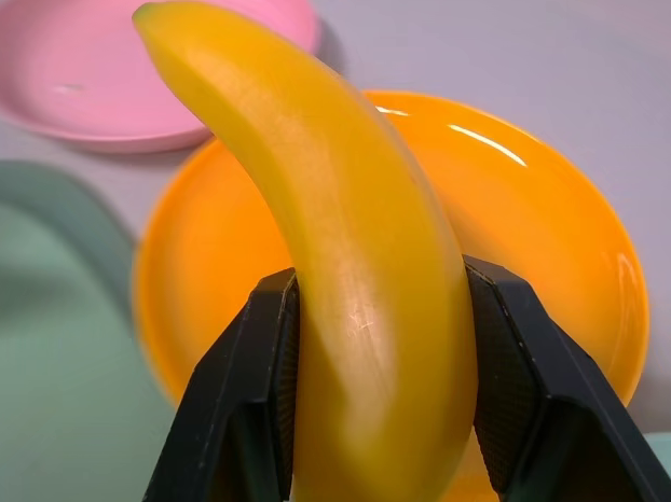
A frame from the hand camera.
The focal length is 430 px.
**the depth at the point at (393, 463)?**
7.2cm

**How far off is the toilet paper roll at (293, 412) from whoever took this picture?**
no toilet paper roll in view

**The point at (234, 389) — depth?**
6.3cm

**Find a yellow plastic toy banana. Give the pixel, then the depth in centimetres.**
(350, 264), 8.2cm

